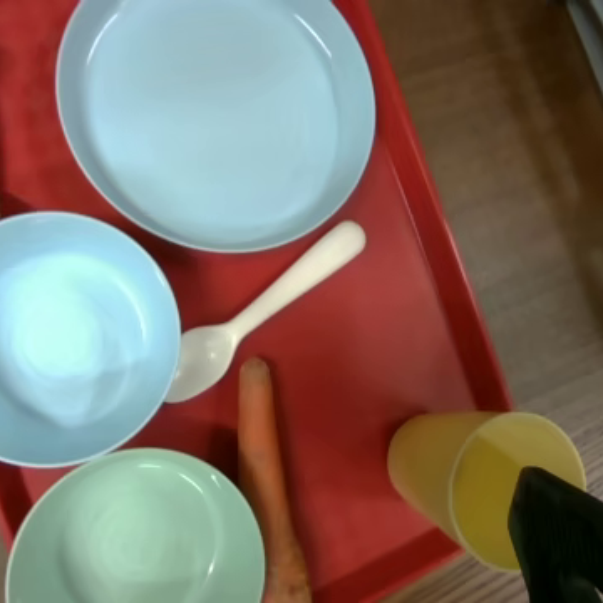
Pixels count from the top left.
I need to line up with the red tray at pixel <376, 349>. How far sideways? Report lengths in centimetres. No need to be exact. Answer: 8 centimetres right.
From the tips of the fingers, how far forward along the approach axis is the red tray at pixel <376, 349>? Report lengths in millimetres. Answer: 221 millimetres.
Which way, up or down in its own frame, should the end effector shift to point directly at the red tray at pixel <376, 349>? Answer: Down.
